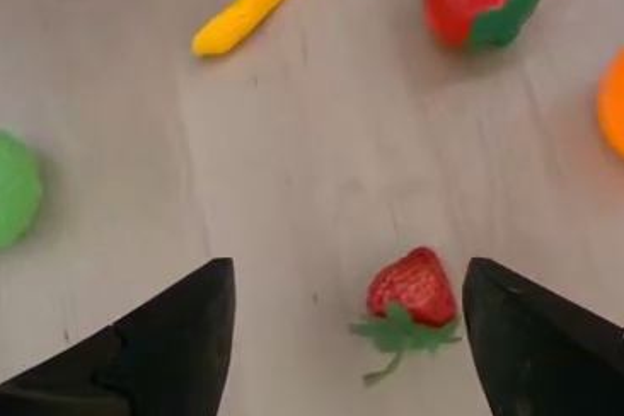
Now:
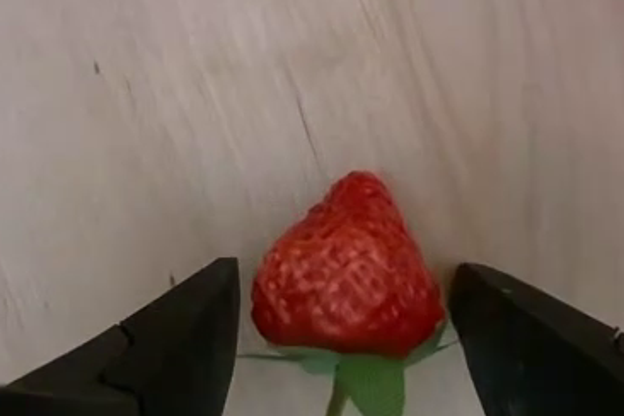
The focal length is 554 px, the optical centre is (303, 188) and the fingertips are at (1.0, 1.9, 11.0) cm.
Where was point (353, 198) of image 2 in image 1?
[422, 255]
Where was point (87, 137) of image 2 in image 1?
[279, 215]
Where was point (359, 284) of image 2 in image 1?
[425, 287]
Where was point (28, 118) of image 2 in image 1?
[247, 201]
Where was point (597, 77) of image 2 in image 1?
[542, 214]
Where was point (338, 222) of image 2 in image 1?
[415, 262]
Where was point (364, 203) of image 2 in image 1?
[427, 258]
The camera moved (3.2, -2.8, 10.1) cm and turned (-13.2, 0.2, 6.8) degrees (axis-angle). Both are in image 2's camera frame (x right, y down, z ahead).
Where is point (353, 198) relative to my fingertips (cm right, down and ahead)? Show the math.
Match in image 1: (422, 255)
Lens distortion: small
With the camera's turn undone = (422, 255) rotated by (13.2, -0.2, -6.8) degrees = (420, 113)
Disparity in y = 113 - 198 = -85 px
Pixels from centre = 113 - 188 = -75 px
Depth = (focal length * move down - pixels from centre * move ahead) / disparity = (554 * (-2.8) - (-75) * 10.1) / (-85) = (-1551.2 - (-757.5)) / (-85) = -793.7 / (-85) = 9.3 cm
Right of the camera = (x - centre x) * depth / focal length = (353 - 303) * 9.3 / 554 = 0.8 cm
Down from the camera = (y - centre y) * depth / focal length = (198 - 188) * 9.3 / 554 = 0.2 cm
Offset = (right, down, depth) - fingertips = (0.8, 0.2, 9.3) - (1.0, 1.9, 11.0) = (-0.2, -1.7, -1.7) cm
Would closing now pinch that exact spot? no
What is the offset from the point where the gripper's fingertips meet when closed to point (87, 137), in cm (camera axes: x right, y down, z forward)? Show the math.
Match in image 1: (279, 215)
Lens distortion: small
With the camera's turn undone = (279, 215) rotated by (13.2, -0.2, -6.8) degrees = (272, 89)
Disparity in x = 272 - 87 = 185 px
Pixels from centre = 272 - 303 = -31 px
Depth = (focal length * move right - pixels from centre * move ahead) / disparity = (554 * 3.2 - (-31) * 10.1) / 185 = (1772.8 - (-313.1)) / 185 = 2085.9 / 185 = 11.3 cm
Right of the camera = (x - centre x) * depth / focal length = (87 - 303) * 11.3 / 554 = -4.4 cm
Down from the camera = (y - centre y) * depth / focal length = (137 - 188) * 11.3 / 554 = -1.0 cm
Offset = (right, down, depth) - fingertips = (-4.4, -1.0, 11.3) - (1.0, 1.9, 11.0) = (-5.4, -2.9, 0.3) cm
Would closing now pinch that exact spot? no
